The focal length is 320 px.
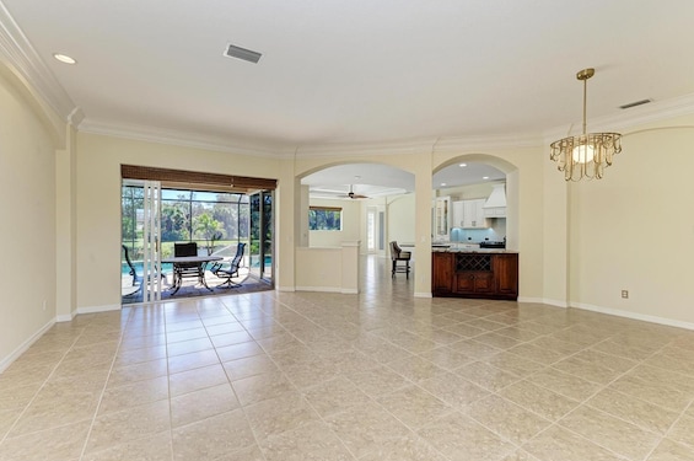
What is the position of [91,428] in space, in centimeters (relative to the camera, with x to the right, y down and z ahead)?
(-172, 133, 215)

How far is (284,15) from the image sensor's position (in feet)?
8.14

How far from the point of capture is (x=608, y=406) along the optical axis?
2.47m

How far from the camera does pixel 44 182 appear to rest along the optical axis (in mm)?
4021

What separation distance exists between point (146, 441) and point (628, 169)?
6.61m

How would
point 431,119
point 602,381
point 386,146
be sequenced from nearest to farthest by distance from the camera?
point 602,381
point 431,119
point 386,146

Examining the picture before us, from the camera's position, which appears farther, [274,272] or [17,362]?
[274,272]

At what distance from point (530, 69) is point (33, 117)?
556cm

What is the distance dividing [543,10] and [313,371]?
354cm

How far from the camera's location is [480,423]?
225 centimetres

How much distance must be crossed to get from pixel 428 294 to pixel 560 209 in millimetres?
2718

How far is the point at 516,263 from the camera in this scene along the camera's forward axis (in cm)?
596

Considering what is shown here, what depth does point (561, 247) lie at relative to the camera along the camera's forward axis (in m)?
5.47

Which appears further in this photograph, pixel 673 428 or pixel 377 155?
pixel 377 155

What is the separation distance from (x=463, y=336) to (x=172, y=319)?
162 inches

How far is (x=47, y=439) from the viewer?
6.65 feet

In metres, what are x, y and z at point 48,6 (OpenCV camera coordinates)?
(-2.25, -1.69, 2.39)

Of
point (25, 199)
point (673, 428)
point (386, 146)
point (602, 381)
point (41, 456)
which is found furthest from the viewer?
point (386, 146)

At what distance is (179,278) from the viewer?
7002 mm

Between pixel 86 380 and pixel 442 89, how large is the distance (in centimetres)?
469

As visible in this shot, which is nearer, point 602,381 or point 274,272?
point 602,381

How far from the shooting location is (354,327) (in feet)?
14.3

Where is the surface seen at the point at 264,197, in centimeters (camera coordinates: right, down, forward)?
(-200, -81, 776)
